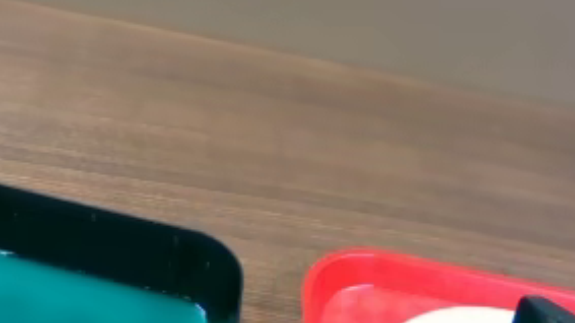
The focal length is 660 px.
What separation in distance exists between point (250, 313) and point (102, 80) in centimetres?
24.1

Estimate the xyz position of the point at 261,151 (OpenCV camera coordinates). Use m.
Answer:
(-0.020, -0.008, 0.470)

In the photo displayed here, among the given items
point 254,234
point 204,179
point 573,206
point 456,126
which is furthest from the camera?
point 456,126

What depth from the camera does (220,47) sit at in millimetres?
597

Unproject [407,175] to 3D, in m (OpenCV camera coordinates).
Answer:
(0.083, 0.009, 0.494)

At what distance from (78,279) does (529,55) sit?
0.483m

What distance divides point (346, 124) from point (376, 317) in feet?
0.680

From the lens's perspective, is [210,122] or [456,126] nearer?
[210,122]

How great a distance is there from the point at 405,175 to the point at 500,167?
0.090m

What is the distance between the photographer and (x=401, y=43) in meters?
0.630

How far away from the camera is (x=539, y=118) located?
2.081ft

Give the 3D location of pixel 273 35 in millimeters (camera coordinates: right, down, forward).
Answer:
(-15, -119, 617)

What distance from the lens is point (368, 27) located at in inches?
24.33

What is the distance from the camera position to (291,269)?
37.8 cm

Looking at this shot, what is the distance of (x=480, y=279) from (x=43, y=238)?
0.774 feet

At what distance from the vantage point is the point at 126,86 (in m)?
0.499

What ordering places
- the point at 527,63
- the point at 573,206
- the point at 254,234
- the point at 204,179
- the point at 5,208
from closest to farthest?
the point at 5,208 → the point at 254,234 → the point at 204,179 → the point at 573,206 → the point at 527,63

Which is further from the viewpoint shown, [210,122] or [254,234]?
[210,122]

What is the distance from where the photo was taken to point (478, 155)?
0.545 metres

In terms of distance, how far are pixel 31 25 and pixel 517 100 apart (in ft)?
1.490

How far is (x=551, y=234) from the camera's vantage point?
1.564 feet

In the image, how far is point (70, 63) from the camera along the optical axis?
50.4cm

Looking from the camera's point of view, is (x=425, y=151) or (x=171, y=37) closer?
(x=425, y=151)
